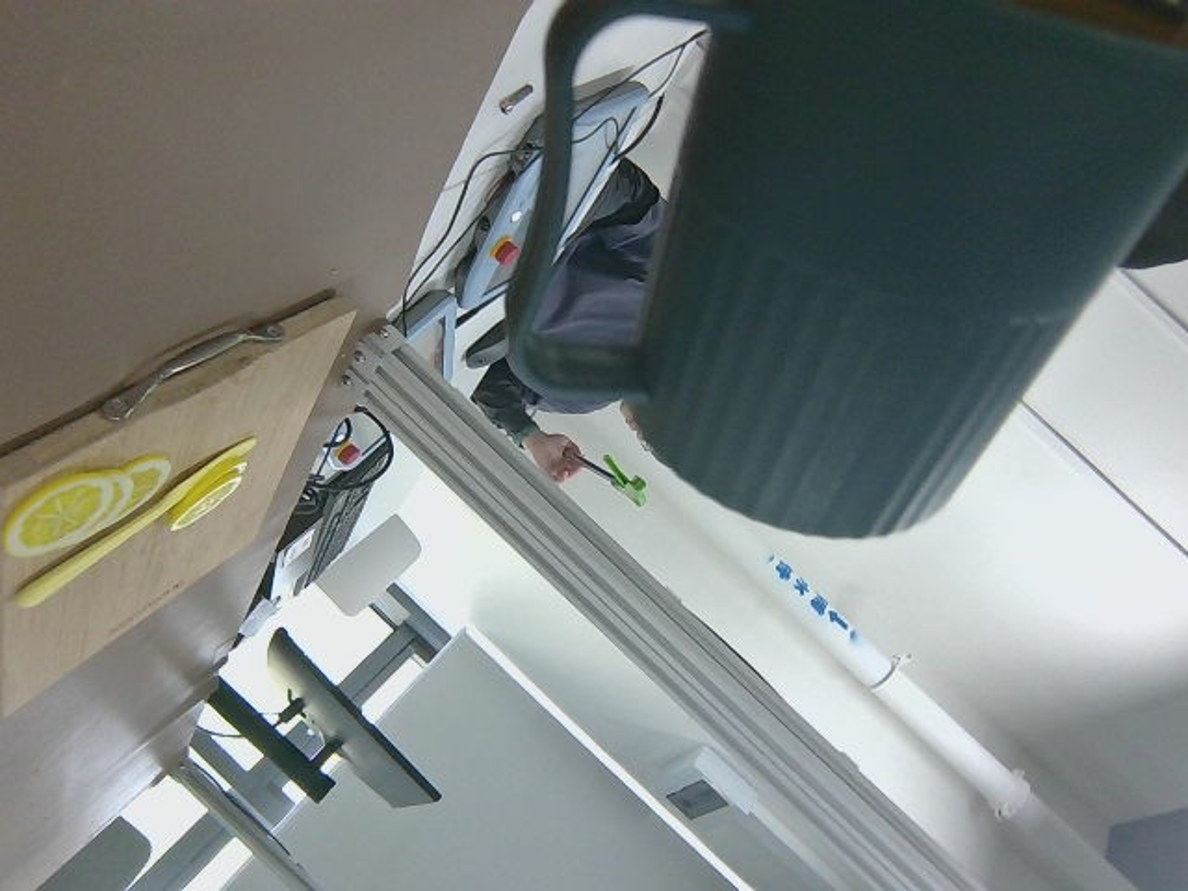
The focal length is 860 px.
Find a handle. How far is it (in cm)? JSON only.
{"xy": [117, 409], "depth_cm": 44.4}
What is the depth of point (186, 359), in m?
0.465
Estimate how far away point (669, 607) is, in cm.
64.3
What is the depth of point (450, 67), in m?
0.467
